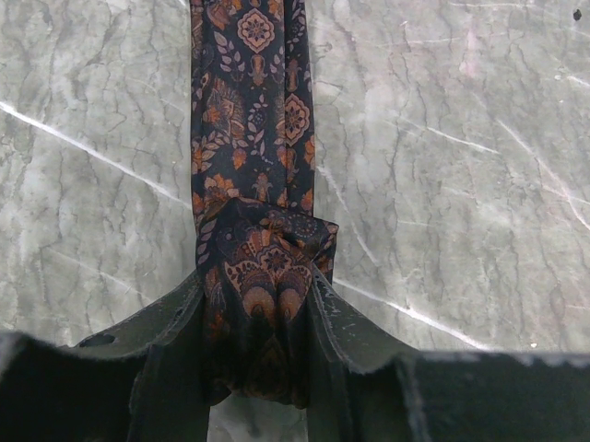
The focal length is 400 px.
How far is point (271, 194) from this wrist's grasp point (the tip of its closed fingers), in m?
0.03

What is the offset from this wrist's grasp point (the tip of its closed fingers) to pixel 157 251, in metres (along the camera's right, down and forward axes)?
(-0.043, -0.006, 0.007)

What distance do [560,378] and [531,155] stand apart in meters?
0.16

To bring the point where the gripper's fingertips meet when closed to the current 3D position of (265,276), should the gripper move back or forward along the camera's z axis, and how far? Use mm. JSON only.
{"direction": "back", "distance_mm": 29}

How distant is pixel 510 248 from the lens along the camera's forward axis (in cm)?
16.1

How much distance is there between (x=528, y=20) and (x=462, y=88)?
0.161ft

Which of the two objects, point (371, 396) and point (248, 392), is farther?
point (248, 392)

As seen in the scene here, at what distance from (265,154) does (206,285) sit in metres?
0.06

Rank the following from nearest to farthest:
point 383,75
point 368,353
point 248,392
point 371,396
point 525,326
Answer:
point 371,396
point 368,353
point 248,392
point 525,326
point 383,75

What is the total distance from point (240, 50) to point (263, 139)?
39 mm

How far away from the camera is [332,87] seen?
175mm

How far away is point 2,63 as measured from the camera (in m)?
0.17

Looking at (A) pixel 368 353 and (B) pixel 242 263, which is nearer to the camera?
(A) pixel 368 353

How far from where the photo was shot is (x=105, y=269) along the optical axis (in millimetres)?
154

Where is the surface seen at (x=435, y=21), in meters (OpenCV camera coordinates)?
(0.064, -0.091, 0.184)

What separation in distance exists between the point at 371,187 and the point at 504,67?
0.275 ft

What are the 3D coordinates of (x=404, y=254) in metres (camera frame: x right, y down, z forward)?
(0.043, 0.013, 0.159)

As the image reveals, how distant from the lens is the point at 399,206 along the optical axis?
0.16 m

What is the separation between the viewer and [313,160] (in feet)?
0.53

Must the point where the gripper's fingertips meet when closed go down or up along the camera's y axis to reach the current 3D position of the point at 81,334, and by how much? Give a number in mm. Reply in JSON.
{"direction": "down", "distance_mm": 25}

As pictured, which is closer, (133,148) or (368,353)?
(368,353)

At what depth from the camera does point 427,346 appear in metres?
0.15

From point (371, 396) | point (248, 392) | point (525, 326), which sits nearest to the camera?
point (371, 396)

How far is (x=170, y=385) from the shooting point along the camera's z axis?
2.36 inches

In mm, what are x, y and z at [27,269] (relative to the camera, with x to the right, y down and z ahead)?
(-106, 19, 152)

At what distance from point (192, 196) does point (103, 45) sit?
86 mm

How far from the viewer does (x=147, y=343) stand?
0.239ft
